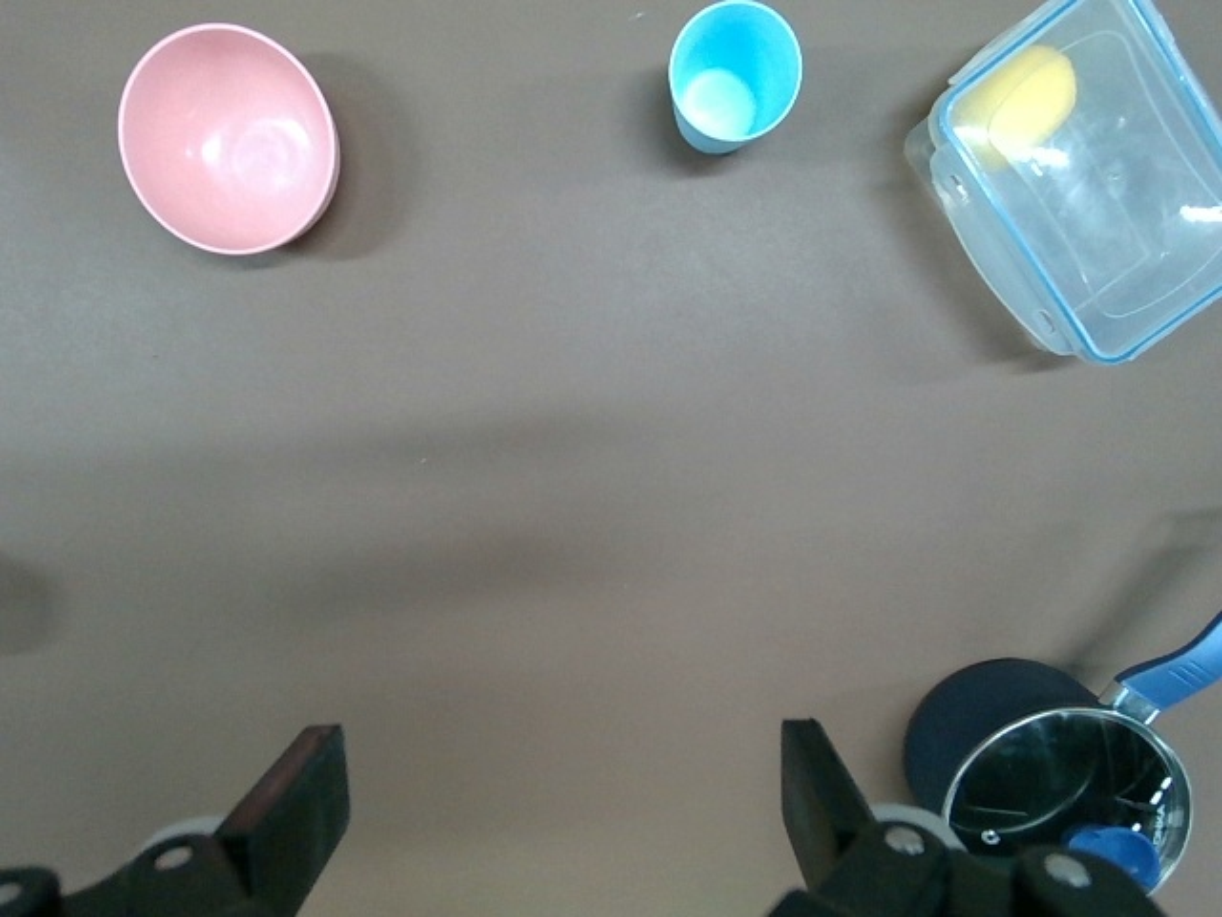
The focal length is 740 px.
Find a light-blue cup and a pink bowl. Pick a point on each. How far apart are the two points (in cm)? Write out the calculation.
Light-blue cup: pixel (736, 58), depth: about 47.1 cm
Pink bowl: pixel (226, 128), depth: about 48.4 cm
Gap in the image plane: about 33.7 cm
Depth gap = 48.4 - 47.1 = 1.3 cm
Straight-line distance = sqrt(gap in the image plane^2 + depth gap^2) = sqrt(33.7^2 + 1.3^2) = 33.7 cm
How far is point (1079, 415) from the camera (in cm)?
53.4
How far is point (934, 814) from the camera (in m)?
0.533
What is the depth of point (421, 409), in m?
0.533
